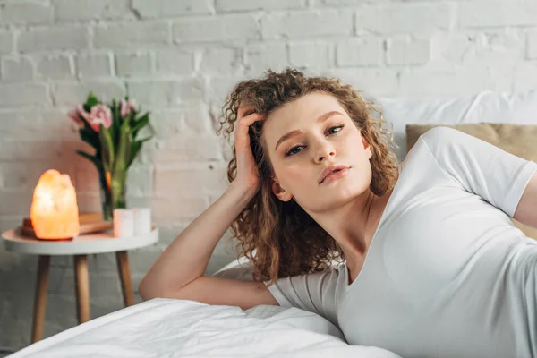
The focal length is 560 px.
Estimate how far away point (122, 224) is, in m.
1.98
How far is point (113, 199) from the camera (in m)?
2.14
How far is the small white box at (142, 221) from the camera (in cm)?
203.2
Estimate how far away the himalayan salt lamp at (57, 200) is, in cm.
193.7
